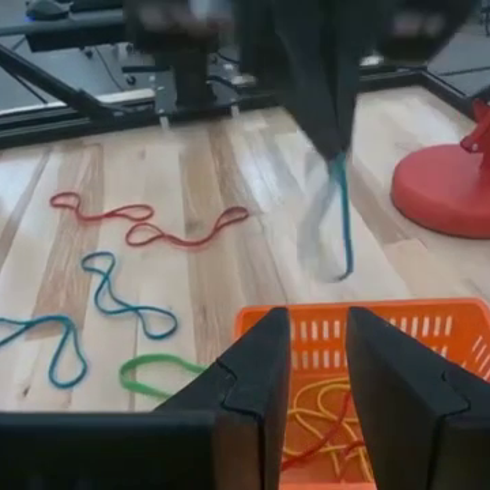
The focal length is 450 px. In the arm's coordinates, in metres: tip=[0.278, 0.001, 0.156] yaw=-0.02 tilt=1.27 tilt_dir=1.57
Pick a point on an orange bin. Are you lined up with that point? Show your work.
Orange bin: pixel (452, 324)
Going straight down, the gripper lands: below the image
Offset right in the image ≈ 0.094 m
Offset up in the image ≈ 0.117 m
Image right, in the arm's axes = (cos(yaw), sin(yaw)) = (cos(-0.02), sin(-0.02)) = (1.000, -0.020)
Image up, in the arm's axes = (-sin(yaw), cos(yaw)) = (0.020, 1.000)
Move = offset right × image right + offset up × image up = 0.094 × (1.000, -0.020) + 0.117 × (0.020, 1.000) = (0.096, 0.115) m
New position = tip + move = (0.278, 0.001) + (0.096, 0.115) = (0.374, 0.116) m
Length of the move = √(0.096² + 0.115²) = 0.150 m
Lined up (within 0.02 m)? 0.150 ≥ 0.02, so no
